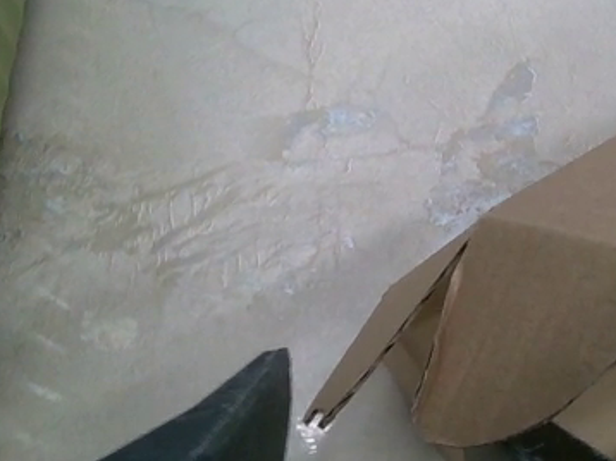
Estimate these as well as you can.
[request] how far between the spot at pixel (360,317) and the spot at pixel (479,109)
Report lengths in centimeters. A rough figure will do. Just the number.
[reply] 11
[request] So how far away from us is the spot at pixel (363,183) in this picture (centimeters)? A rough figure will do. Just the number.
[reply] 28
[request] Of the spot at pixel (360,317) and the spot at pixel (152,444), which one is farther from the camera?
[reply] spot at pixel (360,317)
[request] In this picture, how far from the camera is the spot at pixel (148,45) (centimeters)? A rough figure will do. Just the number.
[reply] 30
